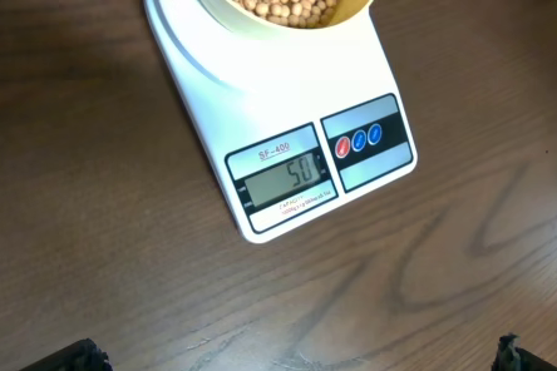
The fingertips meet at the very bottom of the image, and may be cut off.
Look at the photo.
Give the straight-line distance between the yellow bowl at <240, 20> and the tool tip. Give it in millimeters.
The distance separating the yellow bowl from the fingertips is 184mm.
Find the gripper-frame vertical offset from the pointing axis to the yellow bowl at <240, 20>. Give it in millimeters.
The up/down move of the end effector in its own frame that lines it up with the yellow bowl at <240, 20> is 75mm up.
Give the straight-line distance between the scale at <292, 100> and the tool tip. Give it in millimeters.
The distance separating the scale from the fingertips is 211mm.
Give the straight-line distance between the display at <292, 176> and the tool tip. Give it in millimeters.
The distance separating the display at <292, 176> from the fingertips is 192mm.
